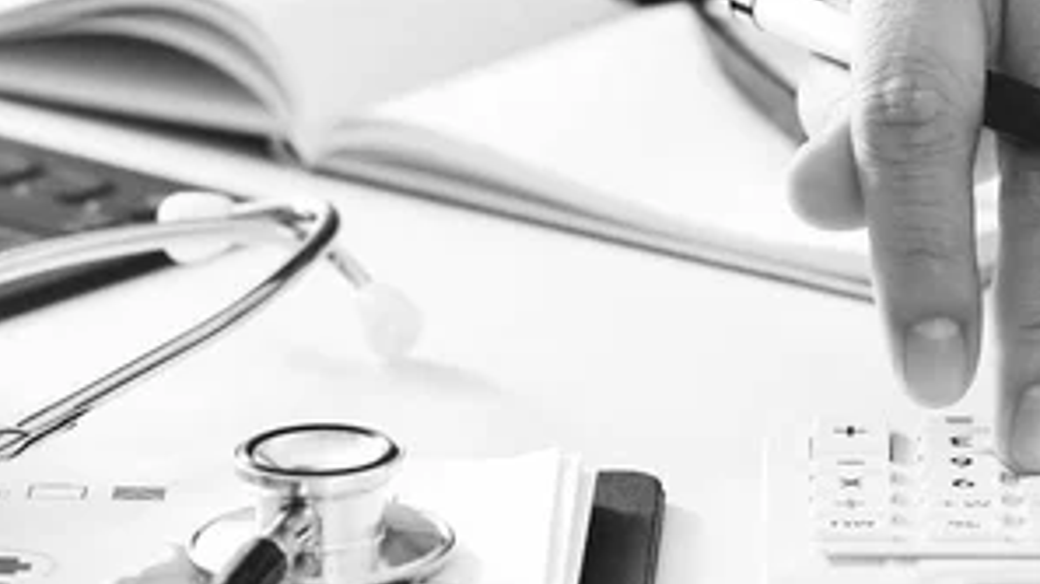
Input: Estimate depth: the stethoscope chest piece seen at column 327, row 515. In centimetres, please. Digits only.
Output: 70.4
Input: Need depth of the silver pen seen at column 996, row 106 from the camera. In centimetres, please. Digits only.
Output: 74.3
